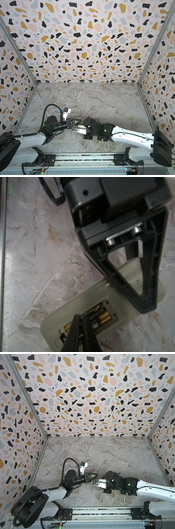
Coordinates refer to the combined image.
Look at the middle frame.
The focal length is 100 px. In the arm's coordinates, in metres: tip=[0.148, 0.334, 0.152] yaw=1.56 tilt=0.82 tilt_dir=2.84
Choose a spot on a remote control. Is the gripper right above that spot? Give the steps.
Remote control: pixel (80, 298)
Where the gripper would land: (61, 306)
Offset right in the image ~ 0.000 m
Offset up in the image ~ 0.018 m
Image right, in the arm's axes = (cos(yaw), sin(yaw)) = (cos(1.56), sin(1.56)) = (0.011, 1.000)
Image up, in the arm's axes = (-sin(yaw), cos(yaw)) = (-1.000, 0.011)
Move = offset right * image right + offset up * image up = 0.000 * (0.011, 1.000) + 0.018 * (-1.000, 0.011) = (-0.018, 0.000) m
Goal = tip + move = (0.148, 0.334) + (-0.018, 0.000) = (0.130, 0.334) m
Length of the move = sqrt((-0.018)**2 + 0.000**2) = 0.018 m
Lined up (within 0.02 m)? 0.018 < 0.02, so yes
